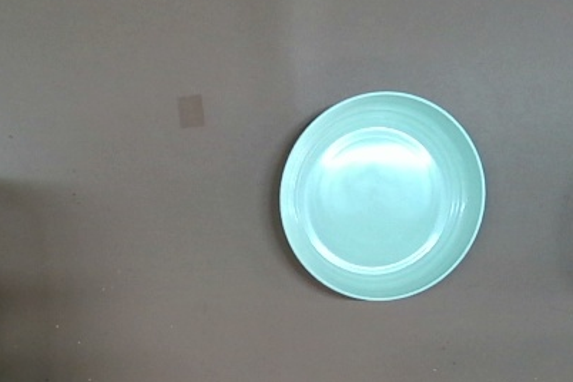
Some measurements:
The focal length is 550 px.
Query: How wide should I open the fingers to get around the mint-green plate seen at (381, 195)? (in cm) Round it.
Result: Approximately 20 cm.
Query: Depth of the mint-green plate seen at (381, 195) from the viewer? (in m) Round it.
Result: Approximately 0.54 m.
